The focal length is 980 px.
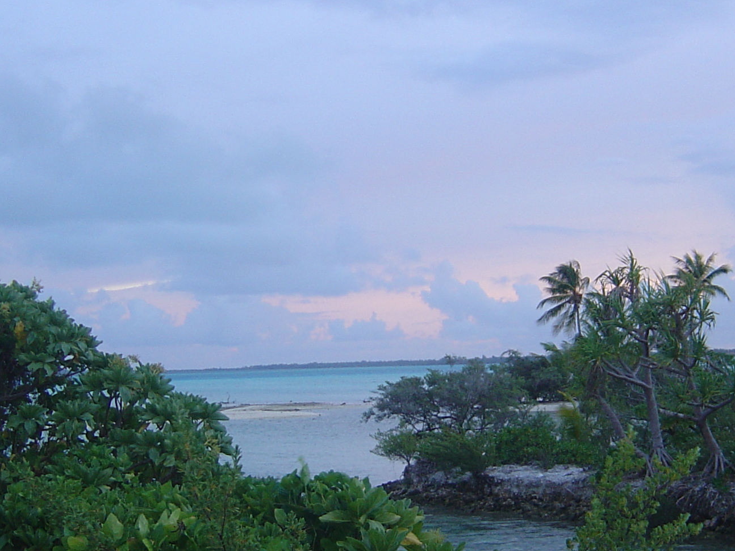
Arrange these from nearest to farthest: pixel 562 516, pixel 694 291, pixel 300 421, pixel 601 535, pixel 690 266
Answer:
pixel 601 535
pixel 694 291
pixel 562 516
pixel 690 266
pixel 300 421

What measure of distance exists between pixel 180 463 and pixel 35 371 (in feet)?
7.98

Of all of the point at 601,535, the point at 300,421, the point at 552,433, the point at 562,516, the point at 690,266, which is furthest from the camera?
the point at 300,421

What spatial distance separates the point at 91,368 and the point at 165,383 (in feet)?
1.36

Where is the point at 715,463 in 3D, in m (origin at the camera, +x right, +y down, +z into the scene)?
(7.19, 3.88, 19.62)

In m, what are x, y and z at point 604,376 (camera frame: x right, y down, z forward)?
(4.99, 2.13, 20.23)

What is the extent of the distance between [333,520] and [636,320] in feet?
53.4

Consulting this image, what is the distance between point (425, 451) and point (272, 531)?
2514 cm

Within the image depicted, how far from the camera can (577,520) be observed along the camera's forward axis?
76.2ft

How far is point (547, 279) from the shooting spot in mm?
48972

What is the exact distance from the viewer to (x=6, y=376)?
5485 mm

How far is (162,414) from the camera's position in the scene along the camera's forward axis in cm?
512

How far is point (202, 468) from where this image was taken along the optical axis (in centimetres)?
297

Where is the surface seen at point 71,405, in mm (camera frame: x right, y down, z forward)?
(-1503, 665, 5095)

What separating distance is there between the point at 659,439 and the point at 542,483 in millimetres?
5695

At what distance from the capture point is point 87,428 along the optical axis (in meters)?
5.10

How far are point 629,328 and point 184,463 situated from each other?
645 inches

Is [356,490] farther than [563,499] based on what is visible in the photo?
No

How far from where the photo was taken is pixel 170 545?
301 cm

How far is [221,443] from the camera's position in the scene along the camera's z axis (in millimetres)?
4917

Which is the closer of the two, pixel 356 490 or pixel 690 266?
pixel 356 490

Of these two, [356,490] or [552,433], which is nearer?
[356,490]

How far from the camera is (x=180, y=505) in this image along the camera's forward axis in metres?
3.70
